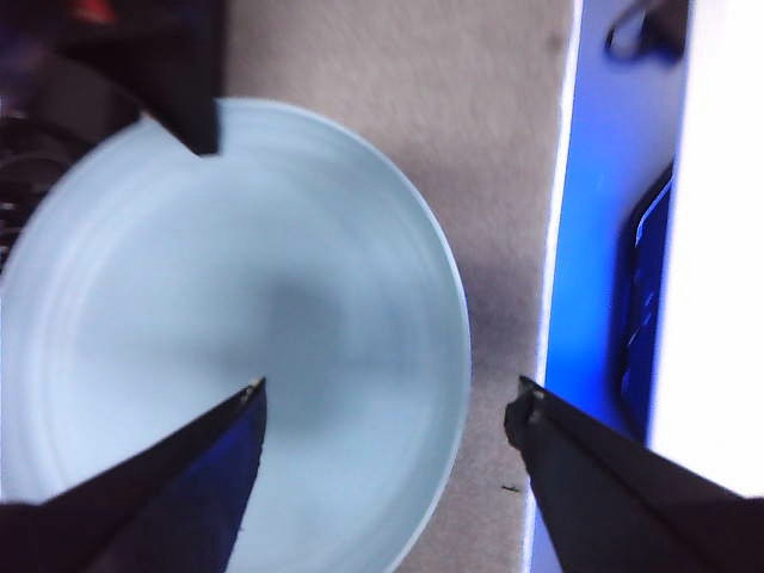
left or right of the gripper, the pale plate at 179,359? Relative to the gripper, the pale plate at 179,359 is on the left.
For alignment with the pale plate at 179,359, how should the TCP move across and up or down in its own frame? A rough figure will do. To line the gripper up with the pale plate at 179,359 in its own frame, it should move 9 cm to the left and 4 cm down.
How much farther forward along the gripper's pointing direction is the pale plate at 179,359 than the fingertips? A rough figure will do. Counting only the direction the gripper points, the pale plate at 179,359 is ahead of the jaw tips by 10 cm.
